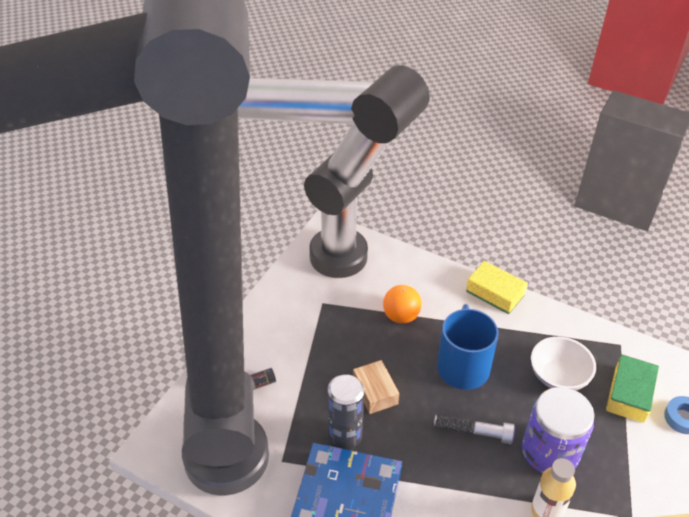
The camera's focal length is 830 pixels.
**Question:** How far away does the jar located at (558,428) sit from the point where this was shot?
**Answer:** 1.19 m

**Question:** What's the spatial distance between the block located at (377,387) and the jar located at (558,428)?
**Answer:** 0.30 m

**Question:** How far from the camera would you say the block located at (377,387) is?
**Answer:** 1.34 m

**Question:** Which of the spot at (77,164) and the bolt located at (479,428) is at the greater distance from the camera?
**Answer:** the spot at (77,164)

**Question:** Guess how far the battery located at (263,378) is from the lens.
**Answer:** 1.36 m

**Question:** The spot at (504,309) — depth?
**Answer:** 1.49 m

